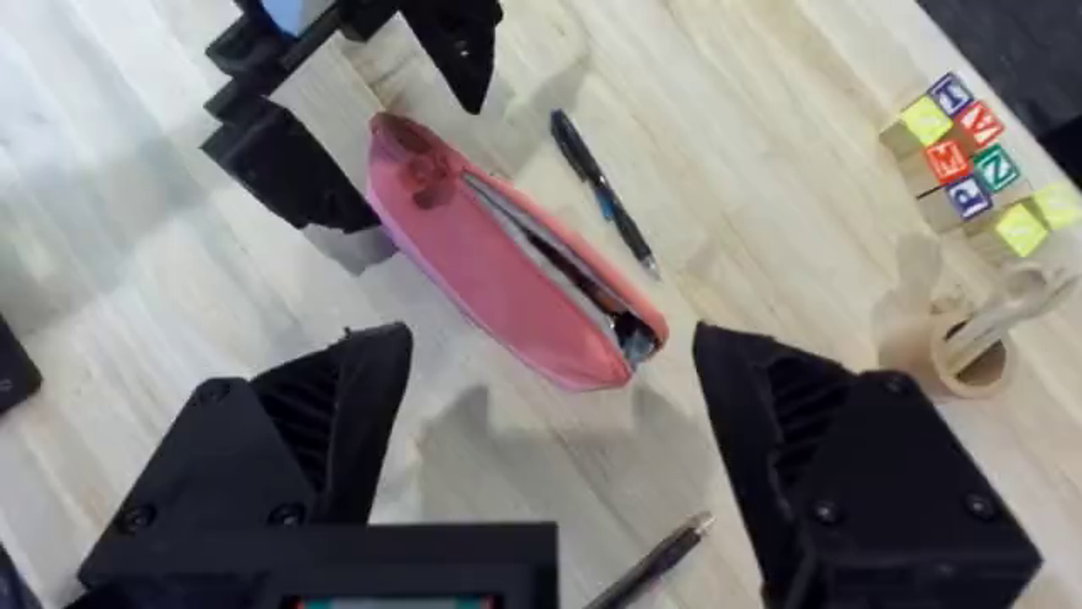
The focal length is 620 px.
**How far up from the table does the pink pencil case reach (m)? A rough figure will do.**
0.09 m

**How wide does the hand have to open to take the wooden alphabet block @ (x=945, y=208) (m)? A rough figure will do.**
0.03 m

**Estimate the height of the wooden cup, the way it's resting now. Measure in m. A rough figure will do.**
0.06 m

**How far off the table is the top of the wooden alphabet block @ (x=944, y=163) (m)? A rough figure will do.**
0.03 m

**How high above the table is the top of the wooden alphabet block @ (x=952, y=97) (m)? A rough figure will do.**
0.03 m

